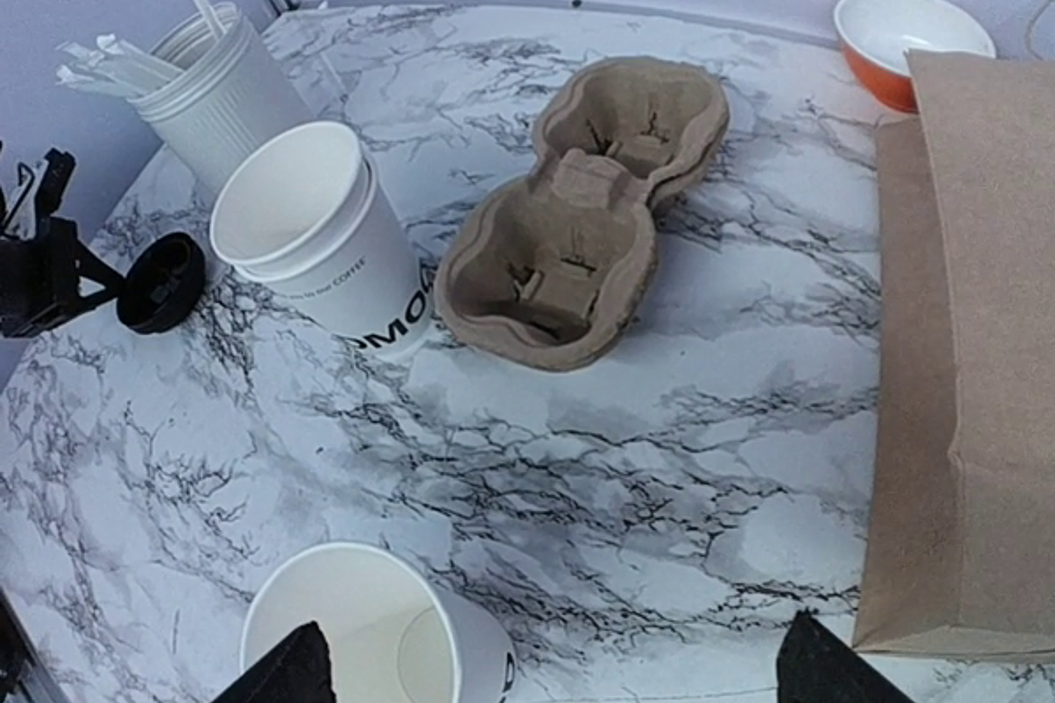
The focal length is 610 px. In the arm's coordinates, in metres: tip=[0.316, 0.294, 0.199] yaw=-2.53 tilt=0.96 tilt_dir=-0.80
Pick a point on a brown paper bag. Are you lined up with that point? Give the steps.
Brown paper bag: at (995, 561)
Where the gripper would land if lowered vertically: (643, 654)
Offset right in the picture ≈ 0.117 m
Offset up in the picture ≈ 0.012 m
Picture right, in the arm's axes = (cos(yaw), sin(yaw)) = (cos(-2.53), sin(-2.53)) = (-0.819, -0.574)
Picture up, in the arm's axes = (-sin(yaw), cos(yaw)) = (0.574, -0.819)
Move = offset right × picture right + offset up × picture up = 0.117 × (-0.819, -0.574) + 0.012 × (0.574, -0.819) = (-0.089, -0.077) m
Target = tip + move = (0.316, 0.294) + (-0.089, -0.077) = (0.227, 0.217) m
Distance to move = √((-0.089)² + (-0.077)²) = 0.118 m
Lined up (within 0.02 m)? 0.118 ≥ 0.02, so no
